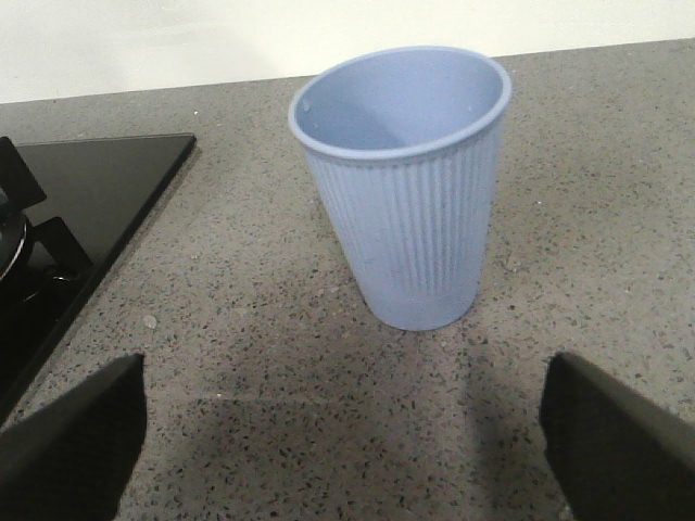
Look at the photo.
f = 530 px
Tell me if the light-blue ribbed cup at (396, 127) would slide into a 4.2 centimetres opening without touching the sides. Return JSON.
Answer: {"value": false}
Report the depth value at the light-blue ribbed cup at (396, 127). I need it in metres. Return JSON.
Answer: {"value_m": 0.243}
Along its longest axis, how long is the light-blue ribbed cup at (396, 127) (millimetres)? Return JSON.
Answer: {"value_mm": 112}
